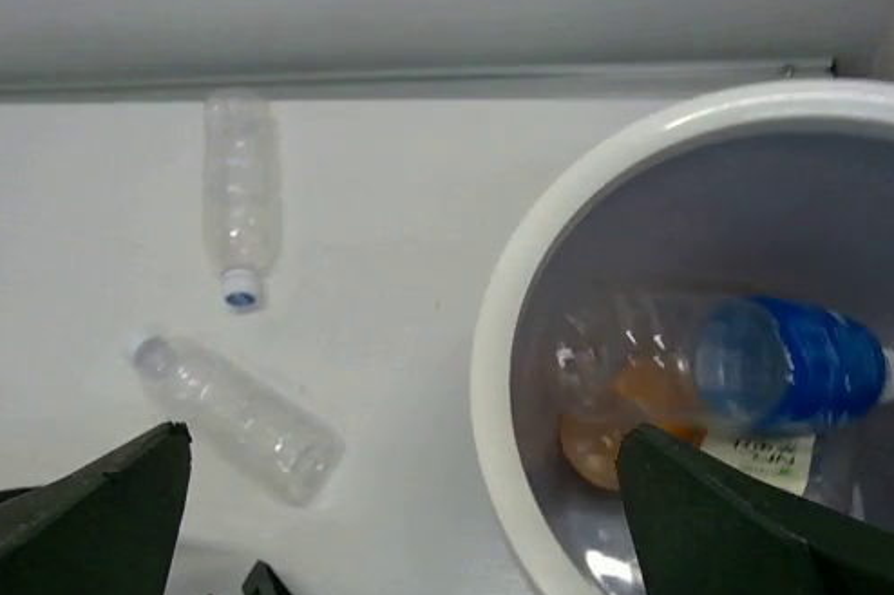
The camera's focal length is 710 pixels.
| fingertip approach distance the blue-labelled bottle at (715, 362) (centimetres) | 13.8 |
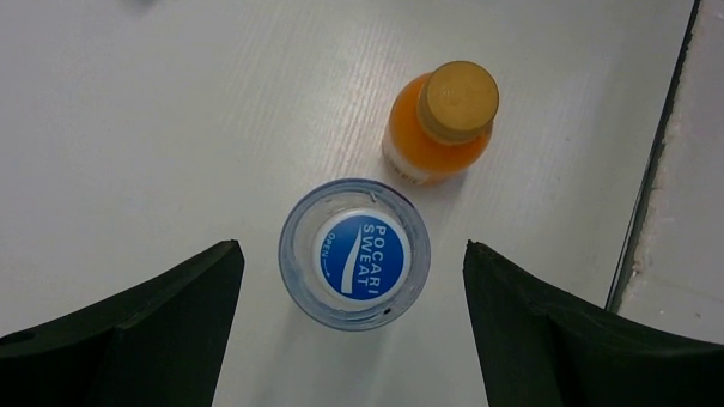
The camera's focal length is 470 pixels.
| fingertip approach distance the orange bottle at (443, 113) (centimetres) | 10.1 |
